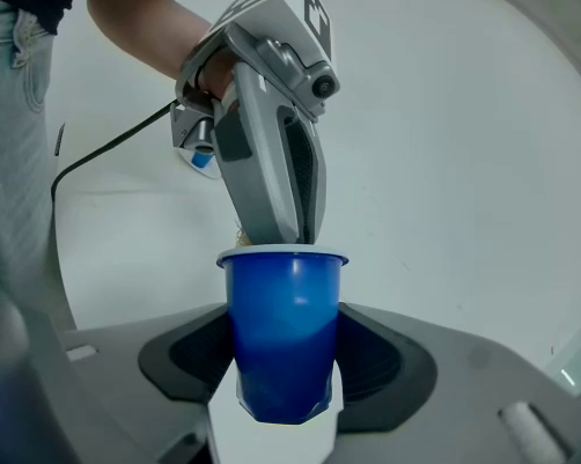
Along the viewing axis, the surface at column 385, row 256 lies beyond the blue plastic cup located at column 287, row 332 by 47.3 cm.
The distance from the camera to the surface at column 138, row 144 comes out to 36.0 cm.
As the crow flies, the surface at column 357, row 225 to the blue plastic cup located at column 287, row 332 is 54.8 cm.
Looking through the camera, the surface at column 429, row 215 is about 46.8 cm away.
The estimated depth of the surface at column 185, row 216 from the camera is 37.2 cm.
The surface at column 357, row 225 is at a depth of 56.5 cm.
